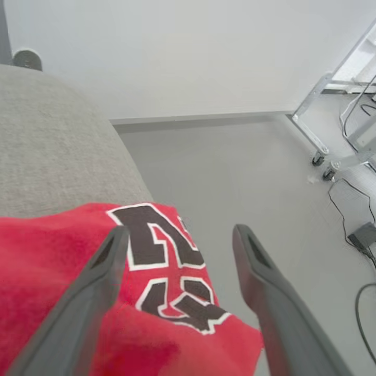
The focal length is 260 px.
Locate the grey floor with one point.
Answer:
[238,172]

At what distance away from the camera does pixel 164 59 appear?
537 mm

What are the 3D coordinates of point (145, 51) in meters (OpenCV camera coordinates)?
(-0.083, -0.268, 0.498)

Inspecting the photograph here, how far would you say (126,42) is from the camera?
461mm

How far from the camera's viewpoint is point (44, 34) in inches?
14.77

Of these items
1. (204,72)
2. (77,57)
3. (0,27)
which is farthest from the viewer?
(204,72)

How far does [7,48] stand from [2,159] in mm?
257

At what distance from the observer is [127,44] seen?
465 millimetres

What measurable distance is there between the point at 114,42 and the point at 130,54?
0.040 m

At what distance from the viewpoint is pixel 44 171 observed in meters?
0.215

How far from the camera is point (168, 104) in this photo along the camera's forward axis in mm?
646

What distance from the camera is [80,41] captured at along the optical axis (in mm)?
414

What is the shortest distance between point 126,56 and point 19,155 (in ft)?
1.146

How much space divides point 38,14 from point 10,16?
3.7cm

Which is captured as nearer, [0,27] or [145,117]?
[0,27]

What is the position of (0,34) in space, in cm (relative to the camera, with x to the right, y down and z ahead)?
(-26.2, -21.5, 33.7)

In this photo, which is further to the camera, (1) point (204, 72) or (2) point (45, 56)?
(1) point (204, 72)

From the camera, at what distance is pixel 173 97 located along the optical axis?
0.636 meters
